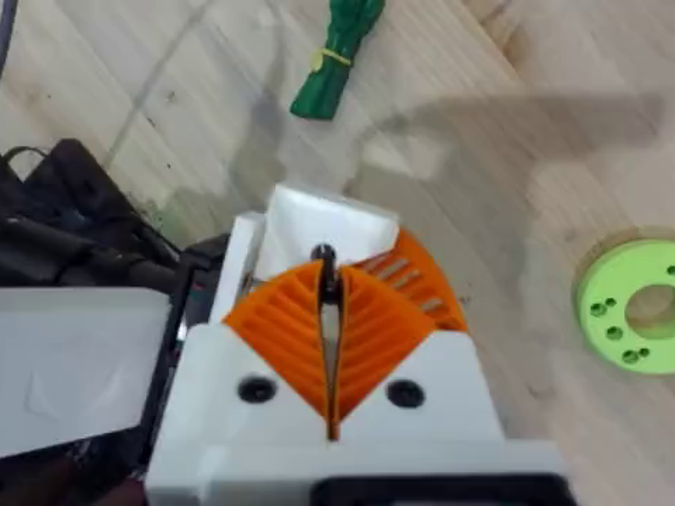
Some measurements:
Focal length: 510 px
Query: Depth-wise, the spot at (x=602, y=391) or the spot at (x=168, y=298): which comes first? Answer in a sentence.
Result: Of the spot at (x=602, y=391) and the spot at (x=168, y=298), nearest the camera position is the spot at (x=168, y=298).
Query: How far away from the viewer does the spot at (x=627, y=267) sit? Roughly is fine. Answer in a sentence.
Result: The depth at the spot at (x=627, y=267) is 34 cm.
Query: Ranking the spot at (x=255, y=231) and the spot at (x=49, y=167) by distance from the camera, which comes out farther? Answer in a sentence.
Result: From the camera's viewpoint, the farther of the spot at (x=255, y=231) and the spot at (x=49, y=167) is the spot at (x=49, y=167).
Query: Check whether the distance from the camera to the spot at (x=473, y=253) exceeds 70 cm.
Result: no
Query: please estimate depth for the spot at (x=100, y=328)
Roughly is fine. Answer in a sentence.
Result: From where the picture was taken, the spot at (x=100, y=328) is about 18 cm away.
